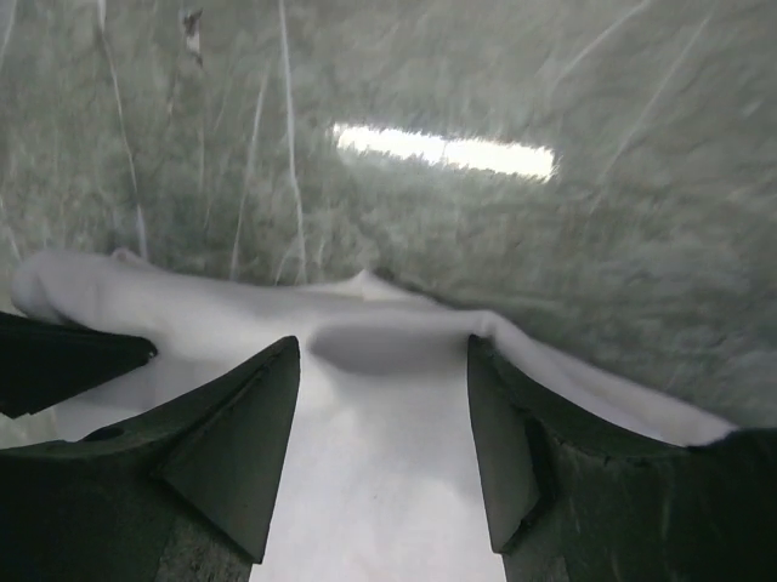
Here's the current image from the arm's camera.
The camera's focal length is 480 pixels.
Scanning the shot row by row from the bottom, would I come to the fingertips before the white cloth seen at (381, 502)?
no

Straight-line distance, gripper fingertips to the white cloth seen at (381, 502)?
~0.08 meters

